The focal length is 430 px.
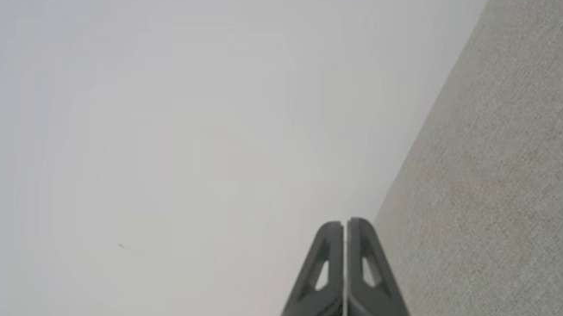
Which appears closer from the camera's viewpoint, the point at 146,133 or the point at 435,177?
the point at 435,177

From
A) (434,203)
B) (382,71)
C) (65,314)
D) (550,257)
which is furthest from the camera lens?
(65,314)

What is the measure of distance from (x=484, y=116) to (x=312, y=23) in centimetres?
31.9

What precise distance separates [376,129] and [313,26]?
0.170 metres

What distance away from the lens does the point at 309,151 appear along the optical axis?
62.3cm

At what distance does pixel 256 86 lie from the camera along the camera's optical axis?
1.915ft

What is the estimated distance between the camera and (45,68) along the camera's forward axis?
573mm

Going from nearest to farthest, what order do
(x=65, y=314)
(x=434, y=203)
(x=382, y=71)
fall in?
(x=434, y=203), (x=382, y=71), (x=65, y=314)

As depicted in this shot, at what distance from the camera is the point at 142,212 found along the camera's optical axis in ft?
2.201

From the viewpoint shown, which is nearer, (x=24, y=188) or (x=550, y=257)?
(x=550, y=257)

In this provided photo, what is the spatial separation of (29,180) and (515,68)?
2.133 feet

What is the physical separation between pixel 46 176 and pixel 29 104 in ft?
0.357

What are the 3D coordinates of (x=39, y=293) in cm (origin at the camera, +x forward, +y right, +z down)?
(73.2, -39.1, 22.1)

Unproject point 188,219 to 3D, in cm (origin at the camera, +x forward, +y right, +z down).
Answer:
(67.0, -14.0, 9.5)

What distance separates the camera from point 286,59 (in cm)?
56.6

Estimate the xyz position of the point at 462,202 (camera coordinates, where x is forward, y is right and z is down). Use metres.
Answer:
(0.270, 0.121, 0.030)

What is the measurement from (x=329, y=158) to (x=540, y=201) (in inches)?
16.98

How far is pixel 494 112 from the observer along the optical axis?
0.264 meters

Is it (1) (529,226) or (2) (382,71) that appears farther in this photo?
(2) (382,71)

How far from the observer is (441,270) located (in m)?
0.273

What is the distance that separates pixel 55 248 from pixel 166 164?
0.768ft

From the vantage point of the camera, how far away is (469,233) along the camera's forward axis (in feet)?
0.828

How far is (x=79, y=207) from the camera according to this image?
0.667m
